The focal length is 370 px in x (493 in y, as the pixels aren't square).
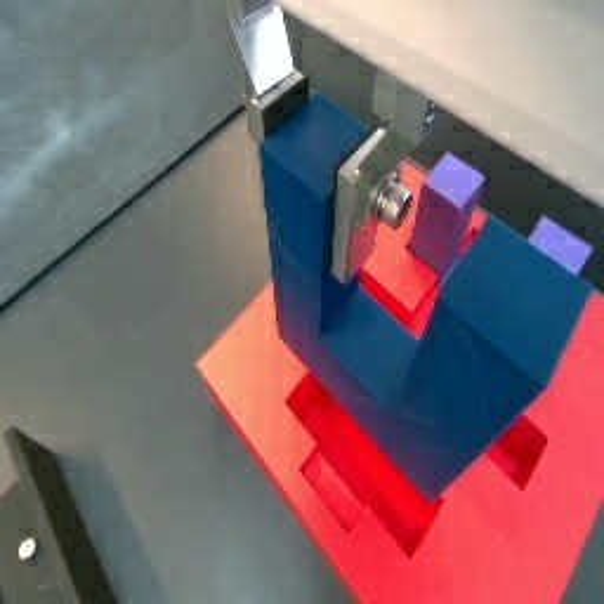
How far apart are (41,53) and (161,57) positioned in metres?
0.121

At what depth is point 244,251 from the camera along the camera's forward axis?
379 mm

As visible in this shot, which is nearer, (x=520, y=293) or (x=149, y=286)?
(x=520, y=293)

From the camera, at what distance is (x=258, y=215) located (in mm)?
398

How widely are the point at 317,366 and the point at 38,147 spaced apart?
371 mm

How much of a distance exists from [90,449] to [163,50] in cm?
34.3

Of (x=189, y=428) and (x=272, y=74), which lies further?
(x=189, y=428)

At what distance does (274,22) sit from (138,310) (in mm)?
291

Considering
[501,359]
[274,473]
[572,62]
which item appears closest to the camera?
[572,62]

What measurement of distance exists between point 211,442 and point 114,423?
0.087 meters

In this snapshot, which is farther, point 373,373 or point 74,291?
point 74,291

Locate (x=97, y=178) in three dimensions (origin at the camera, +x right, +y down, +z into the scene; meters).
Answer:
(-0.219, -0.103, 0.406)

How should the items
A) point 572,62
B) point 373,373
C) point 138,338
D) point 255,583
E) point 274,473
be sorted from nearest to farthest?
point 572,62 → point 373,373 → point 274,473 → point 255,583 → point 138,338

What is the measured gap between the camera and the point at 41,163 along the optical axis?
0.384m

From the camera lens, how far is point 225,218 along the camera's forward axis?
40.1 cm

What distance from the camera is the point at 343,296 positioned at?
0.553 feet

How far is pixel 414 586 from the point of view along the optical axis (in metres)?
0.199

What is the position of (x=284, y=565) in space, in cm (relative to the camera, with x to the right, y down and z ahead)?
(-0.8, 13.9, 25.7)

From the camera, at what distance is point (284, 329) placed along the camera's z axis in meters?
0.194

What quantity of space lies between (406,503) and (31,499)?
0.825 feet

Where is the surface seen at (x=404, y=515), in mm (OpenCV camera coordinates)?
(74, 109, 248)

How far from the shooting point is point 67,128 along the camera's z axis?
393 mm

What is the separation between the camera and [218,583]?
0.255m
